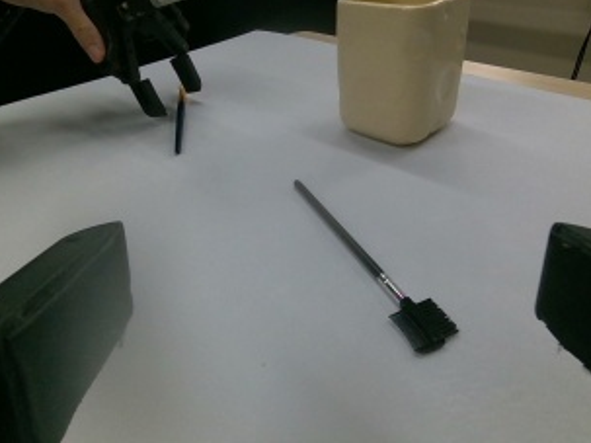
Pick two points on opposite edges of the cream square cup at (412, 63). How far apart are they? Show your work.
True size ≈ 9.6 cm
Endpoints: (338, 63), (461, 63)
Size in pixels = 461 - 338 = 123 px
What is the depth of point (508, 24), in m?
1.37
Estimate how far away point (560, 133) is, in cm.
34.8
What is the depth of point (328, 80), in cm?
49.2
